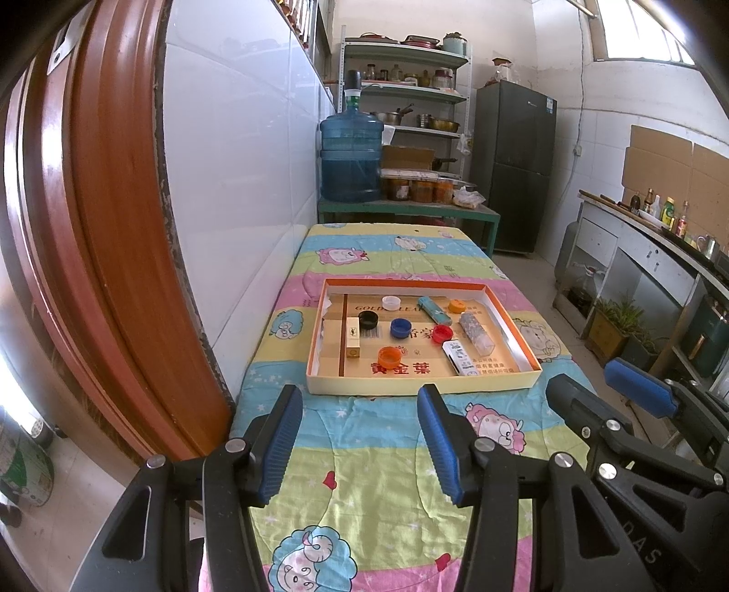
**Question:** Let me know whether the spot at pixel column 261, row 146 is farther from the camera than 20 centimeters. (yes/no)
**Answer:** Yes.

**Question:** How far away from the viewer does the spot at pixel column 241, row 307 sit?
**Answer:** ~33.8 centimeters.

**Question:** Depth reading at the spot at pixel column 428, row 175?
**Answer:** ~107.5 centimeters.

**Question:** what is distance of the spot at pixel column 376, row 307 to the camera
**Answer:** ~46.3 centimeters.

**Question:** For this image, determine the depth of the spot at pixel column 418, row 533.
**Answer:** ~18.6 centimeters.

